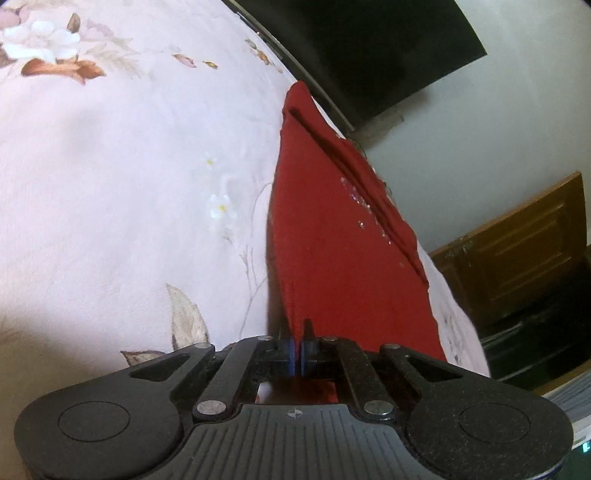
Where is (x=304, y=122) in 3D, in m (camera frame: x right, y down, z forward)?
(0.014, -0.175, 0.400)

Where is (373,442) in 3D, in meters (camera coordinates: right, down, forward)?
(0.016, 0.042, 0.047)

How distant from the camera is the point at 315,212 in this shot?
0.26 m

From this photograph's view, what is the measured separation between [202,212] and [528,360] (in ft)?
13.22

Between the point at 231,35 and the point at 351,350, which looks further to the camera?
the point at 231,35

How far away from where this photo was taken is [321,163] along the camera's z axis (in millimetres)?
370

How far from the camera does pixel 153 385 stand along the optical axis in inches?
2.49

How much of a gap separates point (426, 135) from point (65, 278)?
1526 millimetres

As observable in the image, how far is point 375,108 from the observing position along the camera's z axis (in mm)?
993

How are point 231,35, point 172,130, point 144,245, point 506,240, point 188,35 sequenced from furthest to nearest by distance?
point 506,240, point 231,35, point 188,35, point 172,130, point 144,245

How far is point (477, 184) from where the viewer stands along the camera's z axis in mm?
1395

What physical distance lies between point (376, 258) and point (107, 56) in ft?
1.11

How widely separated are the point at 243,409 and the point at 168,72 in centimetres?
22.8

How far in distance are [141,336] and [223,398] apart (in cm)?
5.1

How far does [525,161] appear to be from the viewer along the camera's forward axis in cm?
124.8

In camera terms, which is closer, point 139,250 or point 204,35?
point 139,250

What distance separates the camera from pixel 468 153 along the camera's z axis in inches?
51.19

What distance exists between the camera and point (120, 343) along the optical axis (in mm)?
84

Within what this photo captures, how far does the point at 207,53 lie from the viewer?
25.9cm

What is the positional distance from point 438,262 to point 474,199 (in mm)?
455

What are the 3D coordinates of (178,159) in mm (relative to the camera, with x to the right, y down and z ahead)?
(-69, -48, 155)

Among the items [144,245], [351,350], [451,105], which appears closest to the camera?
[351,350]
